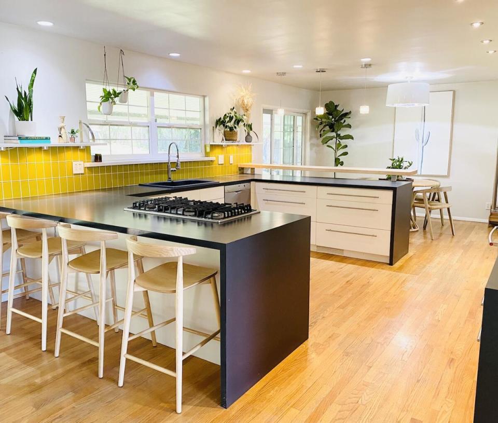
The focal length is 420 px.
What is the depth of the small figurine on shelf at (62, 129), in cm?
386.3
